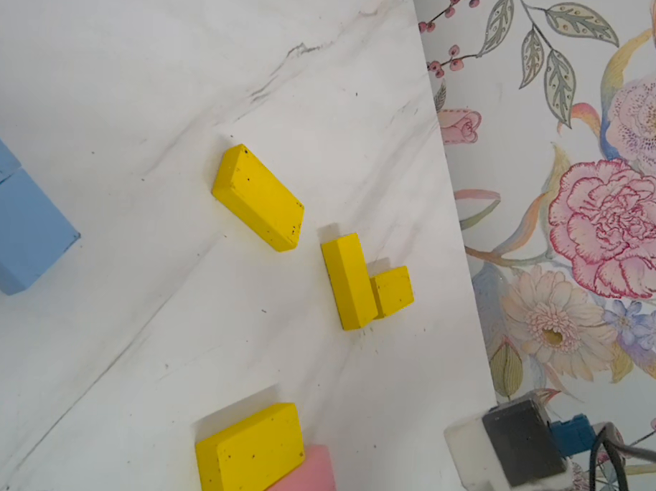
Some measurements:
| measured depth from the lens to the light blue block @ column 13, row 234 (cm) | 16.4 |
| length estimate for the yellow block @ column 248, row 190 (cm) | 6.3 |
